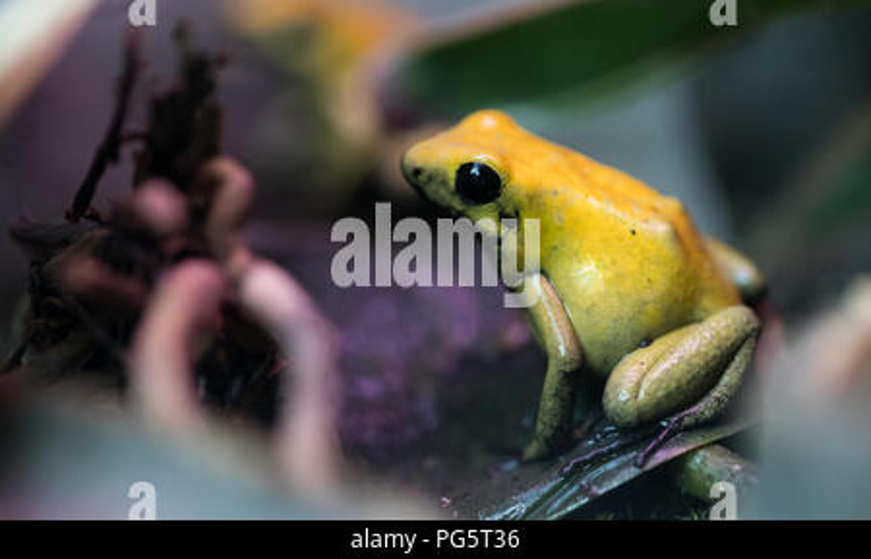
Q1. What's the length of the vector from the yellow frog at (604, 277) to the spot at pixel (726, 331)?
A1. Estimated: 1.2 centimetres.

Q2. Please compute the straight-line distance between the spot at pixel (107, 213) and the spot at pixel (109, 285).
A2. Close to 0.6 centimetres.

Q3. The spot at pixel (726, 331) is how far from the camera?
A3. Depth: 11.0 centimetres.

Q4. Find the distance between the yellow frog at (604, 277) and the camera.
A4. It's roughly 11.0 centimetres from the lens.

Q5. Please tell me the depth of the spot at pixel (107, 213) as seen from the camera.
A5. Depth: 10.0 centimetres.

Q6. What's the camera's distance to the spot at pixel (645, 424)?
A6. It's 10.6 centimetres away.

